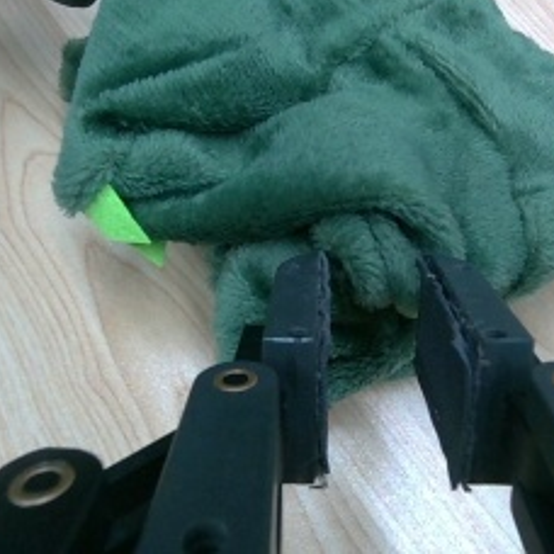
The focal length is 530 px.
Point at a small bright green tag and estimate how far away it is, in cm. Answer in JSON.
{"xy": [120, 224], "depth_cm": 12.5}
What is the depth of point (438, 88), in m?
0.134
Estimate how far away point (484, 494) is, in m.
0.138
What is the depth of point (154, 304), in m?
0.156
